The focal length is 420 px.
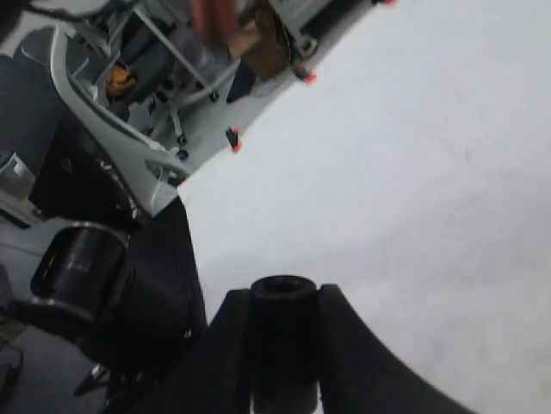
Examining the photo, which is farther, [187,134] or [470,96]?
[187,134]

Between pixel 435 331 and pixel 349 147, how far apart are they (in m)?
0.274

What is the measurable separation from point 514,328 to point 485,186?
0.453 ft

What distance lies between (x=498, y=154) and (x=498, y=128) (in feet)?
0.122

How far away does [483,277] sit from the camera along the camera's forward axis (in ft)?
1.111

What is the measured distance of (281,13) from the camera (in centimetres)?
190.8

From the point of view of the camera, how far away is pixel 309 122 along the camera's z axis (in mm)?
648

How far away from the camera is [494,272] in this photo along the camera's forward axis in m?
0.336

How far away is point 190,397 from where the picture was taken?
71 millimetres

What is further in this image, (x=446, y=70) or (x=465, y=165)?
(x=446, y=70)

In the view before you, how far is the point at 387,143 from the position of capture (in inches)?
20.17

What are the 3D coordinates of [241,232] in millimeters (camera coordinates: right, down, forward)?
(-49, 58, 558)

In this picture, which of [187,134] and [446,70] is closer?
[446,70]

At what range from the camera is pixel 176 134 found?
2438 mm

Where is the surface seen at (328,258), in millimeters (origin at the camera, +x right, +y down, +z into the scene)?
(52, 73, 443)

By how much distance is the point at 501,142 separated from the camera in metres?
0.417

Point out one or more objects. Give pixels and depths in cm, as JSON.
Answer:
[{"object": "black sleeve", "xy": [283, 332], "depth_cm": 10.3}]

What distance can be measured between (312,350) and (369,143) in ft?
1.484
